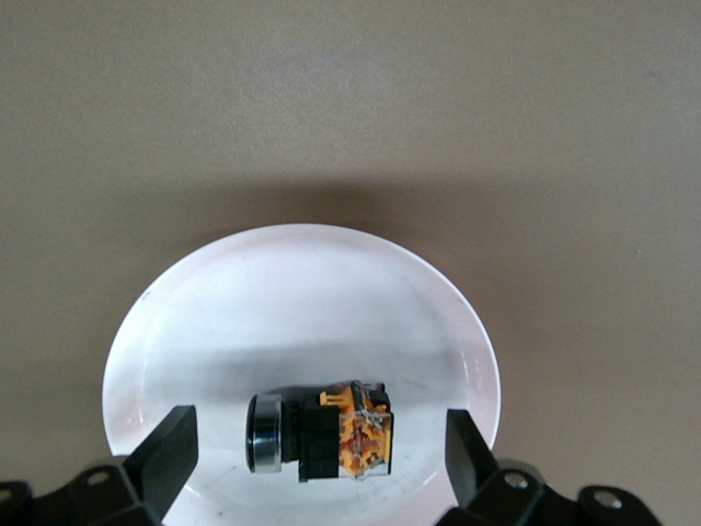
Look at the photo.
What's the distance to the surface at (415, 107) from the camera position (cm)? 18.5 centimeters
The surface at (648, 420) nearer to the lens than the surface at (111, 139)? Return a boolean. false
Does the switch near (318, 433) appear closer to the camera than the surface at (450, 444) in this picture? Return a boolean. false
At what distance from the camera does the surface at (474, 16) appear (cm)? 17.8 centimeters
